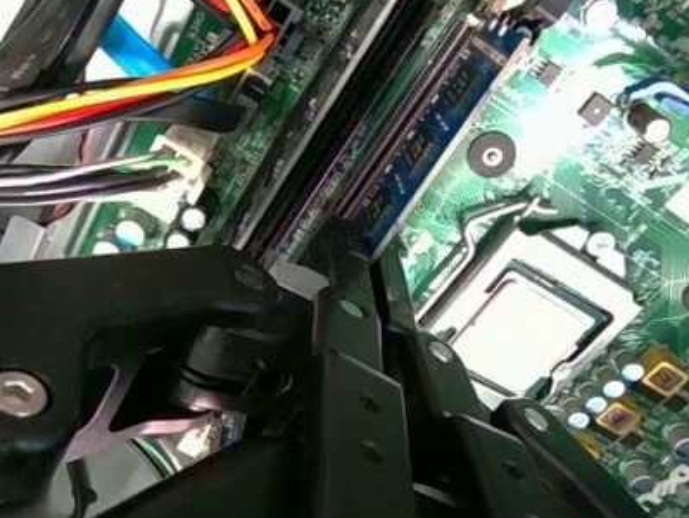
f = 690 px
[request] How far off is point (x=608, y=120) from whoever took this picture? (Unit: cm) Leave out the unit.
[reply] 17.2
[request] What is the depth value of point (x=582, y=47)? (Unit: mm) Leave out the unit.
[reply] 164
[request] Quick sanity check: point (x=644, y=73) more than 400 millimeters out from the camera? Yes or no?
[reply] no
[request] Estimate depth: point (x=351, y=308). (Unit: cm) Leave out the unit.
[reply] 13.4
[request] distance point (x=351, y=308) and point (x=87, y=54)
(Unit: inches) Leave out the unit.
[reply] 2.7
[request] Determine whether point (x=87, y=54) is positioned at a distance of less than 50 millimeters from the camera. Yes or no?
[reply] no
